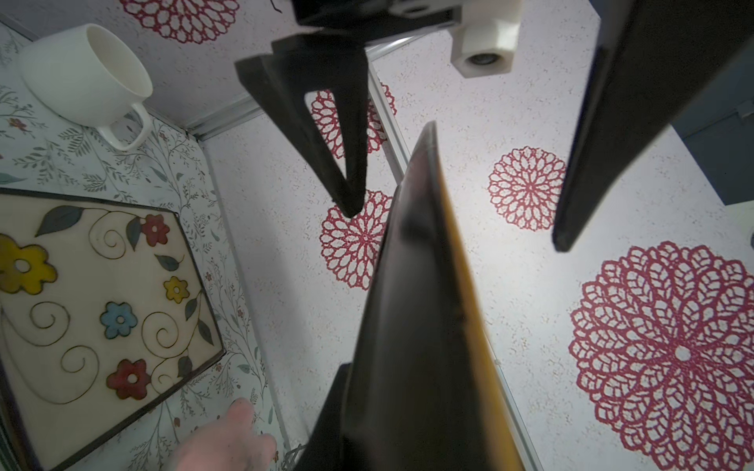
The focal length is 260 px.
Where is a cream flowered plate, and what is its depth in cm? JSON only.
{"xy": [108, 327], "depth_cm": 25.0}
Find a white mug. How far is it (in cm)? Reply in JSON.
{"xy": [82, 71], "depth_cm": 30.2}
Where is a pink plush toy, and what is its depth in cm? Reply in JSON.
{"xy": [224, 445], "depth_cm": 28.3}
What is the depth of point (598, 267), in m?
0.517
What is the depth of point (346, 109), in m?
0.136
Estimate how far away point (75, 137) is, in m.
0.334
